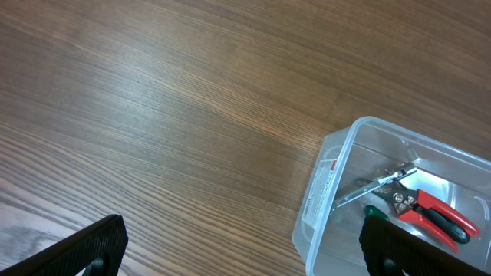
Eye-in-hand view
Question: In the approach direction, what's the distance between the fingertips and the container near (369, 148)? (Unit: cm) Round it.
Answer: about 24 centimetres

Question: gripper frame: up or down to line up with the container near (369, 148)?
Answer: down

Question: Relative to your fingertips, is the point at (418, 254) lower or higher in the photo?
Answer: lower

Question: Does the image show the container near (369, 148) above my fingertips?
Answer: yes

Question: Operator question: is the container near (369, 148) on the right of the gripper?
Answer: yes

